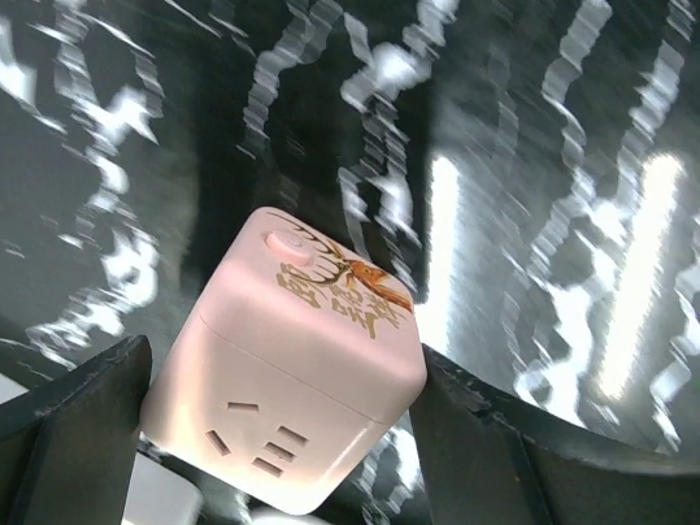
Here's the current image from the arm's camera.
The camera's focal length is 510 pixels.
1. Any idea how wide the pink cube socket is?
~5.4 centimeters
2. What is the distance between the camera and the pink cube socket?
~11.1 centimeters
